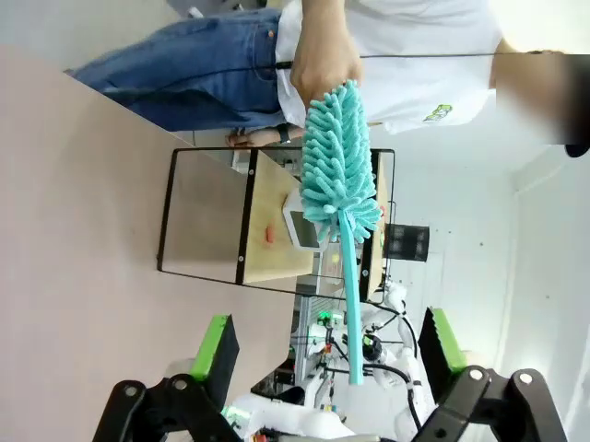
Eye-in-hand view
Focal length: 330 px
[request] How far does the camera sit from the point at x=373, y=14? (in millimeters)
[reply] The camera is 547 millimeters from the point at x=373, y=14.
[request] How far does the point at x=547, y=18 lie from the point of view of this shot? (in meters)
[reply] I'd say 1.295 meters.
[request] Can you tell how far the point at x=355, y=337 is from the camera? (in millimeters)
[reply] 271 millimeters or so.
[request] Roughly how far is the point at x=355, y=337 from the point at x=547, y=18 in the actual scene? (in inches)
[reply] That's roughly 87.3 inches.
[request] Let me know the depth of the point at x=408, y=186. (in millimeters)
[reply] 3839 millimeters.
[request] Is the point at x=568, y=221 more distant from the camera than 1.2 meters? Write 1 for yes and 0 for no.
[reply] 1
